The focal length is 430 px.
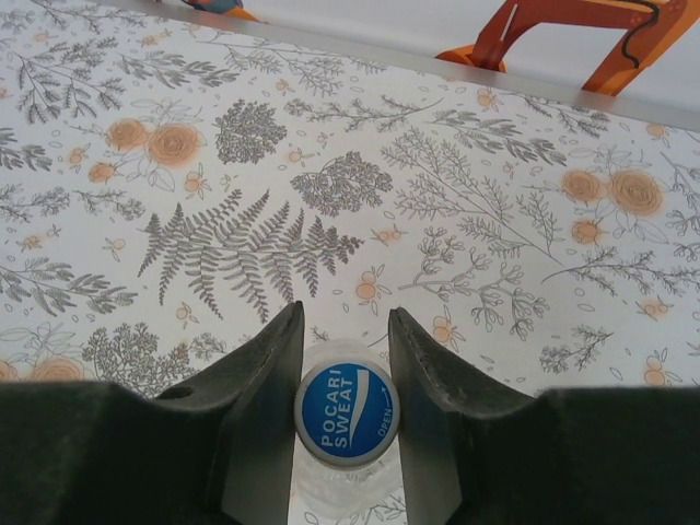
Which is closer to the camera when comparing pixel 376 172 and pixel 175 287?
pixel 175 287

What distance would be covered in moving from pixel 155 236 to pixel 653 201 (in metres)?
0.373

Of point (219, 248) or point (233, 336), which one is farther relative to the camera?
point (219, 248)

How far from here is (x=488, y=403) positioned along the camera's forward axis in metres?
0.069

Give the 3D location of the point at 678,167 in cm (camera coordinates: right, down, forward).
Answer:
(25.8, -7.3, 33.6)

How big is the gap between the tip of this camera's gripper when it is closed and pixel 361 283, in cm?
14.9

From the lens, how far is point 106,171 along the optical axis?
0.331m

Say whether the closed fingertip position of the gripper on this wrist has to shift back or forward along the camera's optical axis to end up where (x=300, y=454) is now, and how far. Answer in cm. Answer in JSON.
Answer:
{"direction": "forward", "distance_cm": 10.8}

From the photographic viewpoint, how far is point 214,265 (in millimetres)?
303

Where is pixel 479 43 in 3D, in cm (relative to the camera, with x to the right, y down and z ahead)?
(11.3, -19.2, 37.8)

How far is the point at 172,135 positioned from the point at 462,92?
24.1 cm

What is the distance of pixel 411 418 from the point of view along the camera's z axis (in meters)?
0.096

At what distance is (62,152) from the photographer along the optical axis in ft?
1.107

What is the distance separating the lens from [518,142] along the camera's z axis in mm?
343

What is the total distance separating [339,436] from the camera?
111 mm

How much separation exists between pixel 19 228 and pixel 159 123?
0.424 feet

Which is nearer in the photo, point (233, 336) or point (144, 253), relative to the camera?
point (233, 336)

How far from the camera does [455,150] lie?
340 mm

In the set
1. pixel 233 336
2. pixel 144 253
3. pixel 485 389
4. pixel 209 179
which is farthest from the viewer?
pixel 209 179

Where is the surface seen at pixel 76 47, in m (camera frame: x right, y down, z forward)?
(-0.245, -0.189, 0.378)

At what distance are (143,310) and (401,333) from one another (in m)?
0.234

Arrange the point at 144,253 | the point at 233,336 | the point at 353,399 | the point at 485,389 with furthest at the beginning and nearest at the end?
the point at 144,253, the point at 233,336, the point at 353,399, the point at 485,389

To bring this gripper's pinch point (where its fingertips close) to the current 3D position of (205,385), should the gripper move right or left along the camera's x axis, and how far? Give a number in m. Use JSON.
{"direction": "left", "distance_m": 0.026}

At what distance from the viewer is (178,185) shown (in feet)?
1.071

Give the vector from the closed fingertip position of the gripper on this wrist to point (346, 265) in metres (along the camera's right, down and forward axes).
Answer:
(-0.002, -0.016, 0.154)

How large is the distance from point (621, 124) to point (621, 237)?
105 mm

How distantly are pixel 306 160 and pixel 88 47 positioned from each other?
0.761ft
